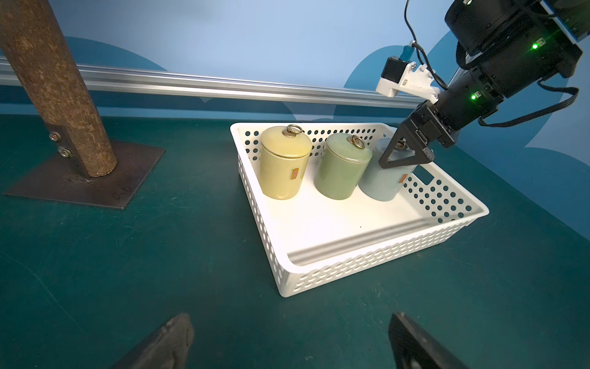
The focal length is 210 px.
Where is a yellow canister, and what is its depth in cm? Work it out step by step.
Pixel: (285, 142)
Edge pixels: (260, 160), (307, 163)
Size in pixels = √((307 - 260)² + (163 - 160)²) = 47 px
Actual size ≈ 7.1 cm
Depth = focal length × actual size / size in pixels = 210 × 7.1 / 47 = 31.7 cm
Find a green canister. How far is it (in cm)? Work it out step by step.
Pixel: (347, 155)
Edge pixels: (321, 155), (361, 176)
Size in pixels = √((361 - 321)² + (176 - 155)²) = 45 px
Actual size ≈ 7.3 cm
Depth = focal length × actual size / size in pixels = 210 × 7.3 / 45 = 34.1 cm
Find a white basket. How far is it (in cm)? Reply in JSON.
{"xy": [326, 239], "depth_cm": 30.7}
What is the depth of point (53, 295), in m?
0.202
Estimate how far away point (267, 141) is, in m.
0.295
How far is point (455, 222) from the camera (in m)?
0.272
